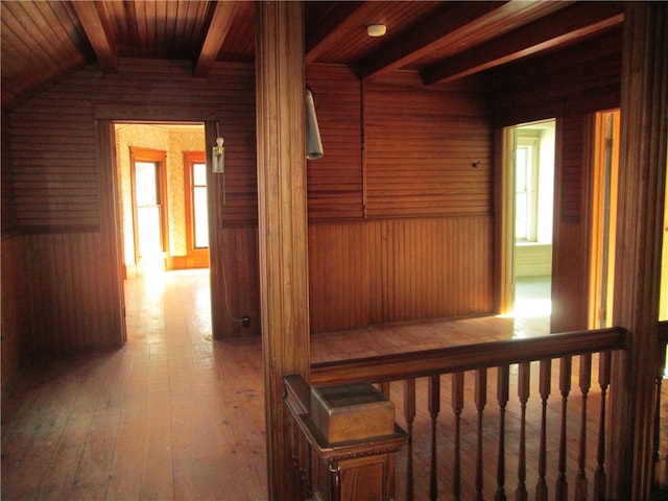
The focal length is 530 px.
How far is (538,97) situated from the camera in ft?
18.0

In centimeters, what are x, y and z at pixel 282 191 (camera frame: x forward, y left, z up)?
(192, 19, 21)

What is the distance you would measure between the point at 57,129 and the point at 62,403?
248cm

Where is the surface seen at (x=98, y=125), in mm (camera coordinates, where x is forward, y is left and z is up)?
(4988, 2206, 1169)

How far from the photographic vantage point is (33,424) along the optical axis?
3484 mm

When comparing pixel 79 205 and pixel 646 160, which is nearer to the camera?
pixel 646 160

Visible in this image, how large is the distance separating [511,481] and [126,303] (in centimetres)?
577

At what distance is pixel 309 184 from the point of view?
553cm

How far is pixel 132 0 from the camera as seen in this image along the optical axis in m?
3.63

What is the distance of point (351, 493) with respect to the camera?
1.19 metres

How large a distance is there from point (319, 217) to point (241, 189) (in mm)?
856

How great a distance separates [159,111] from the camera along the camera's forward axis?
16.9ft

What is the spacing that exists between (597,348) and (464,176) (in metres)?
4.16

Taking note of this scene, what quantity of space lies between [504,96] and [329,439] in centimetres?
560

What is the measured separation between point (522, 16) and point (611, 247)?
230cm

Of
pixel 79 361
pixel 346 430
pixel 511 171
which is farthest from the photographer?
pixel 511 171

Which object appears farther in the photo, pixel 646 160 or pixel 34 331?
pixel 34 331

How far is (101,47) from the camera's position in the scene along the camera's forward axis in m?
4.03

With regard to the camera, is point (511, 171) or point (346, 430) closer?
point (346, 430)

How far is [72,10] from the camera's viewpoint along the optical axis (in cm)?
338

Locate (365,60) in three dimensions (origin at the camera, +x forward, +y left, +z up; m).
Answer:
(5.39, -0.32, 1.93)

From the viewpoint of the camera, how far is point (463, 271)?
20.6 feet

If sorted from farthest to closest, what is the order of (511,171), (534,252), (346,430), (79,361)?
(534,252)
(511,171)
(79,361)
(346,430)
